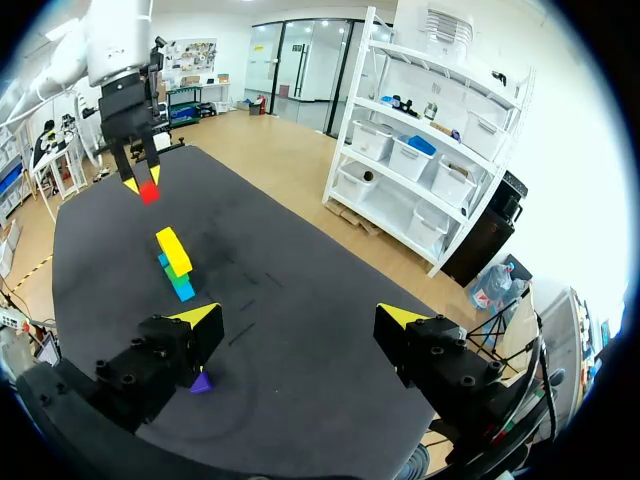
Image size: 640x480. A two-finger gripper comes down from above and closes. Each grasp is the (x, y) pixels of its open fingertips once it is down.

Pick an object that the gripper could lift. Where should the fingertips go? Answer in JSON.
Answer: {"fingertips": [[160, 267], [189, 252]]}

